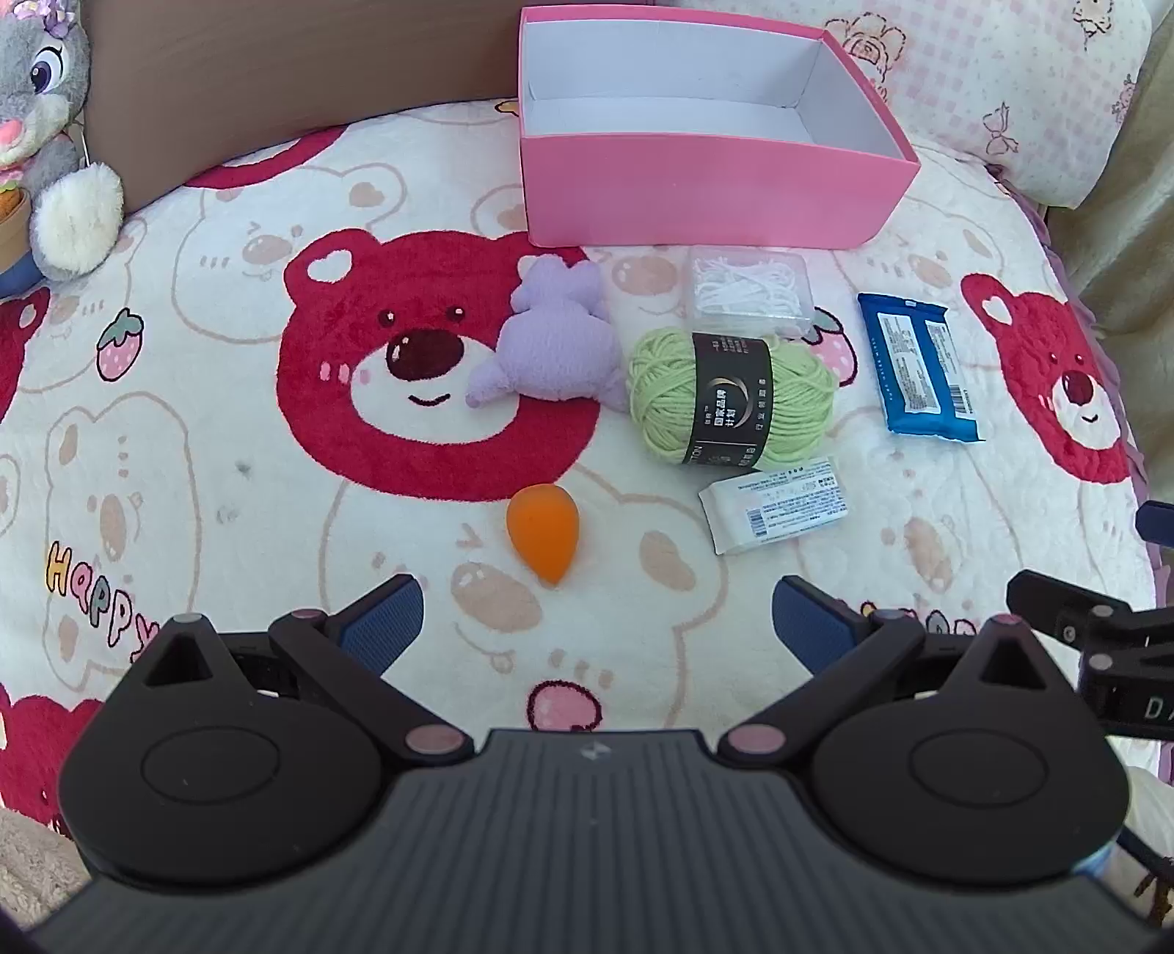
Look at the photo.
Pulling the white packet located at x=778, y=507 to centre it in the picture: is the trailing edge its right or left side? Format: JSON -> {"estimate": "right"}
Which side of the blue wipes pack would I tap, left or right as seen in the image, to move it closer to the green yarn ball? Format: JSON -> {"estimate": "right"}
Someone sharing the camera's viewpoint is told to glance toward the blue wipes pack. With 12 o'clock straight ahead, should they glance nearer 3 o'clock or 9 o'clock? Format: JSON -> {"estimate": "3 o'clock"}
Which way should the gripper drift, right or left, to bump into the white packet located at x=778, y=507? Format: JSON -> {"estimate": "right"}
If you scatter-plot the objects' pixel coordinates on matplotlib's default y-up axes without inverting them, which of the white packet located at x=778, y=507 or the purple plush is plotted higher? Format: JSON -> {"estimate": "the white packet"}
